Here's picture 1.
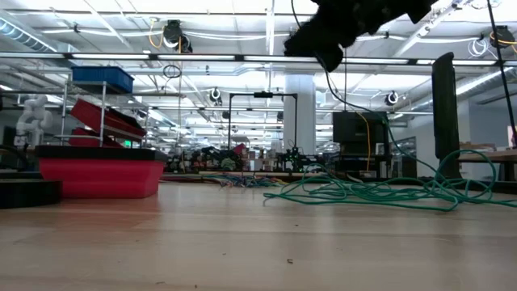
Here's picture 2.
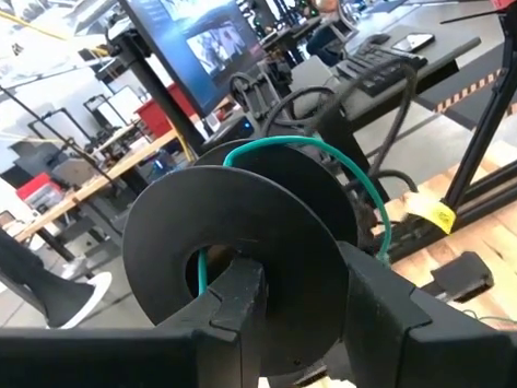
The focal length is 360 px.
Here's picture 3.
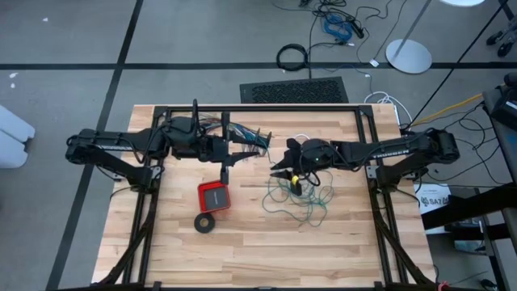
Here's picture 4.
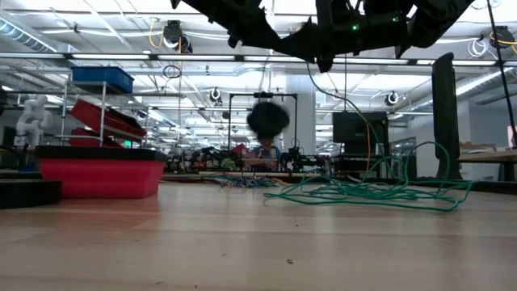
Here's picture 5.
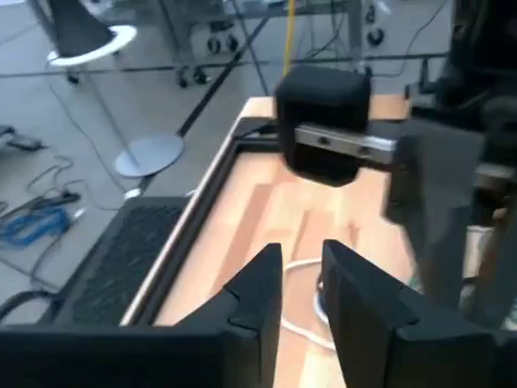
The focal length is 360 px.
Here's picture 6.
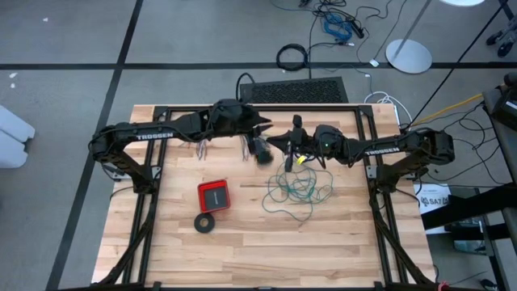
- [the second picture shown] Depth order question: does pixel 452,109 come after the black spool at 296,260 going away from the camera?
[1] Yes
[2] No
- 1
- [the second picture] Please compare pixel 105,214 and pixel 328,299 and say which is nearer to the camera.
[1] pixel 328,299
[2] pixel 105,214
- 1
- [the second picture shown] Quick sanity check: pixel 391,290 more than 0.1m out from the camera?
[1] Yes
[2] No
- 2
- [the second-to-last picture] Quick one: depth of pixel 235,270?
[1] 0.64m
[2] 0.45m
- 2
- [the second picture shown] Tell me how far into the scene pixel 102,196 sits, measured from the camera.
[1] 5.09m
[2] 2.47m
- 2
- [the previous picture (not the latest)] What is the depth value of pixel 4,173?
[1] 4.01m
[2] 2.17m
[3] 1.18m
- 2
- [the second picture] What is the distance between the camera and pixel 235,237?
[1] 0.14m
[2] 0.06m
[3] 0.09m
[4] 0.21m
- 3
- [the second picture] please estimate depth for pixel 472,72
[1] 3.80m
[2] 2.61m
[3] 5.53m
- 2
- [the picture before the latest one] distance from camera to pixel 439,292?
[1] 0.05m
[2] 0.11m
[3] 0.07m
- 2
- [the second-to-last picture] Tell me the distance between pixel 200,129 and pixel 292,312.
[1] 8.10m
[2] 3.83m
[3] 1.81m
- 3
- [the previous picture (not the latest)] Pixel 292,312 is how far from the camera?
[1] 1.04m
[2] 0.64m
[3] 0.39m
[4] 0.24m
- 3
